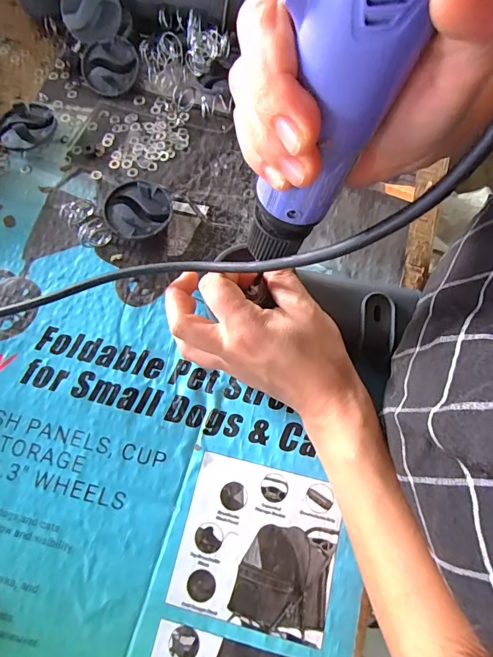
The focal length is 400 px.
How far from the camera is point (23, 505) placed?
28.1cm

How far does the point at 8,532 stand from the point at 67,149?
329mm

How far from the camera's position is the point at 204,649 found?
0.257m

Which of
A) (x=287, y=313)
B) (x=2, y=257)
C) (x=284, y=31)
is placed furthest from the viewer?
(x=2, y=257)

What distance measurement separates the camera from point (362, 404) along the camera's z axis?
246 millimetres

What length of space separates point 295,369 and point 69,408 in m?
0.177

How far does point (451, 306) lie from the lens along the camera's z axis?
8.08 inches

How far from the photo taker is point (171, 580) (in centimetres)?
26.8

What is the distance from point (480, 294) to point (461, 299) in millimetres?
13

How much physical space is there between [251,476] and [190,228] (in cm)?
21.5

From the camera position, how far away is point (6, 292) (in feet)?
1.085

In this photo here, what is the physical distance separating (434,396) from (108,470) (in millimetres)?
226

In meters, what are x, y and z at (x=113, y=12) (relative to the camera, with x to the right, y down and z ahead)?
(-0.131, -0.311, 0.390)

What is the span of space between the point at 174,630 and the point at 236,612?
0.137 feet

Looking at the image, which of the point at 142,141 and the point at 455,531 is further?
the point at 142,141

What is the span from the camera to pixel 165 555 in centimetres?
27.3

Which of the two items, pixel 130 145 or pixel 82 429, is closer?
pixel 82 429

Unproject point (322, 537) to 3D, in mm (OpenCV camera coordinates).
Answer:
(53, 145, 274)

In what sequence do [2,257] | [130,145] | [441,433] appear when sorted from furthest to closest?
[130,145]
[2,257]
[441,433]

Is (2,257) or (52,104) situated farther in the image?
(52,104)

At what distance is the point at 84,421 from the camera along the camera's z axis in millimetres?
298

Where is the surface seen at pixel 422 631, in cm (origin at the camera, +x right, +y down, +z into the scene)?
(9.0, 15.5, 20.3)

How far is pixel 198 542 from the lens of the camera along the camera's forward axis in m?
0.275
